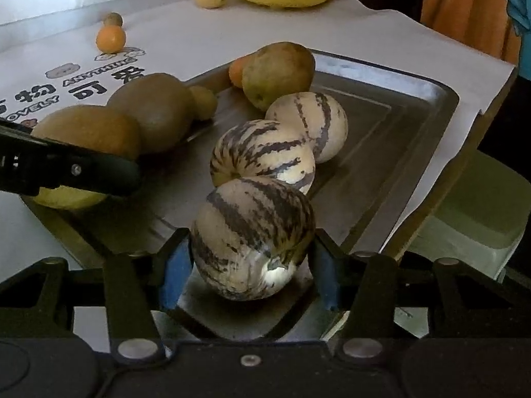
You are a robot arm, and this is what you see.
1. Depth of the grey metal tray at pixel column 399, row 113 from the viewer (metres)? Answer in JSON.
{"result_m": 0.297}
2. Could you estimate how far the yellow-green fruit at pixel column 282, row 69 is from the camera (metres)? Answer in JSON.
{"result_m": 0.277}
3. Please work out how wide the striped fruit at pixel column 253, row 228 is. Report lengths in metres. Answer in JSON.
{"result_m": 0.038}
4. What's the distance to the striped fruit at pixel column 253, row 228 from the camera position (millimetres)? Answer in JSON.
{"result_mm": 118}
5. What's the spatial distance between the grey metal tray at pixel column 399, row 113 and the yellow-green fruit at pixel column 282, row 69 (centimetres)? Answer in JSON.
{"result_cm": 10.4}
